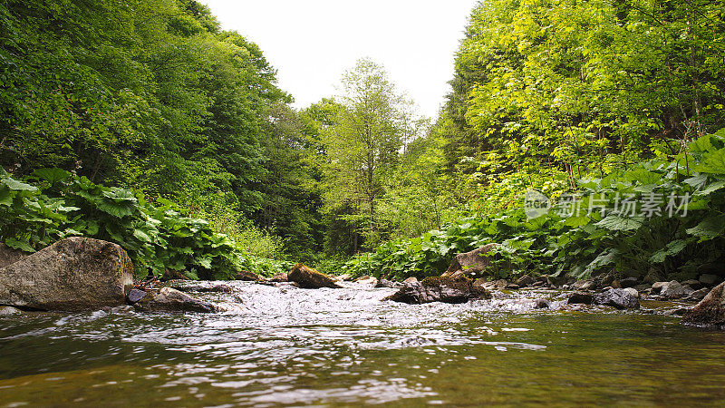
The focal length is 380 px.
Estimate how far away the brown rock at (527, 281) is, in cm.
599.2
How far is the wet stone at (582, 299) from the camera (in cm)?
368.6
